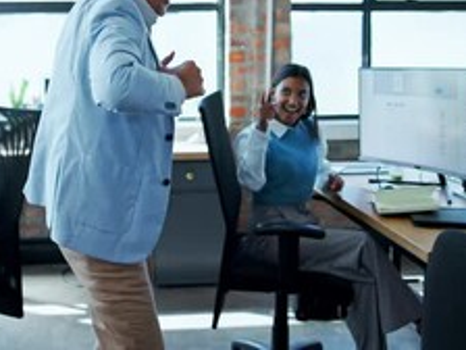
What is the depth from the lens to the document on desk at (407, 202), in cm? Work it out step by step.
Edges: (371, 202), (441, 197)
Real span across the view ≈ 21.7 cm
Apparent span = sqrt((441 - 371)^2 + (202 - 197)^2) = 70 px
Focal length ≈ 840 px
Distance = focal length * real span / apparent span = 840 * 21.7 / 70 = 260.4 cm
